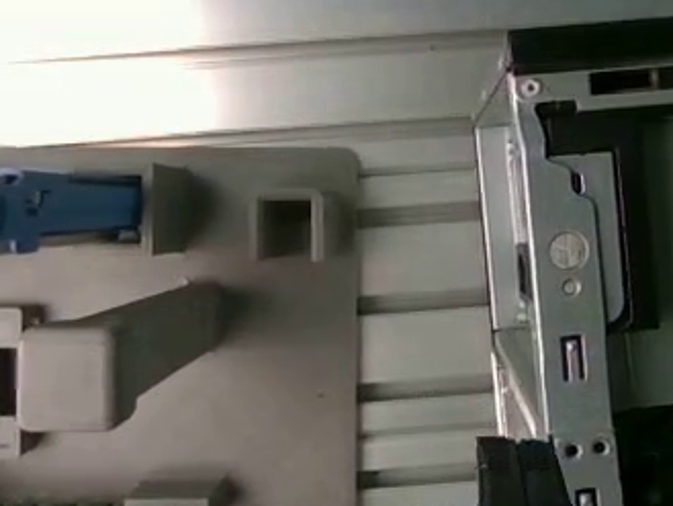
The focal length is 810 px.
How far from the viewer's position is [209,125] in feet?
1.25

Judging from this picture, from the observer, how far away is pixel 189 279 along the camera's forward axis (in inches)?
15.05

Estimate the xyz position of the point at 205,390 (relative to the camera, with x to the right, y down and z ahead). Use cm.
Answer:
(-5.7, 6.1, 38.5)

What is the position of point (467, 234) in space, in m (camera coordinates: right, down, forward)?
(0.061, -0.009, 0.371)

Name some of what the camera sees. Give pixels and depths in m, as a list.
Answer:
- disk (31, 209): 0.259 m
- holder block (113, 375): 0.244 m

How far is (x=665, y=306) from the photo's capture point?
0.686 feet

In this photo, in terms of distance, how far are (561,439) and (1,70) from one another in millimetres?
313

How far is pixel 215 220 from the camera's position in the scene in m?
0.38

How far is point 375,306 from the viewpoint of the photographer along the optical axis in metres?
0.38

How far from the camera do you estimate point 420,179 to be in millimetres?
372

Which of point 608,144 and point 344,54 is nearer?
point 608,144

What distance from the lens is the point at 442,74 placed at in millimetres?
367

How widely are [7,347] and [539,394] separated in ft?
0.86

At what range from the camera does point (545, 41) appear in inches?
7.74

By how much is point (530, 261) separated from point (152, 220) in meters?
0.19

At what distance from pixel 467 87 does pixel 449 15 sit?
0.04 meters

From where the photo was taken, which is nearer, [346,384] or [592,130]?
[592,130]
